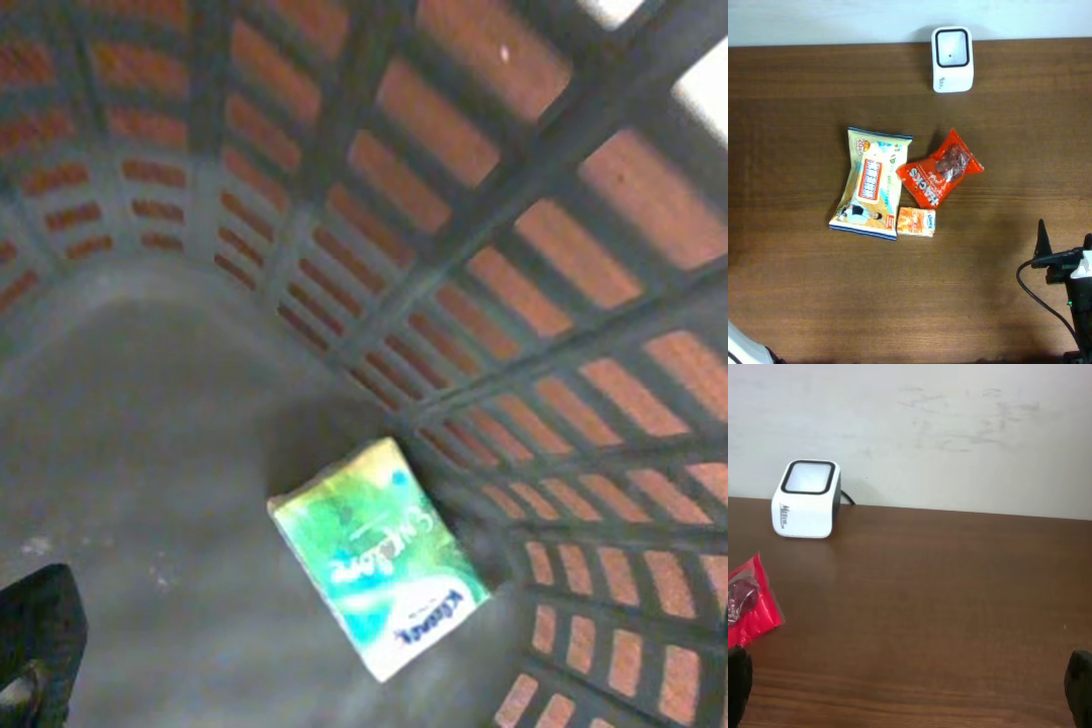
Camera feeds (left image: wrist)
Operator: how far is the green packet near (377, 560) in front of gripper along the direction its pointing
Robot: Looks like 0.114 metres.
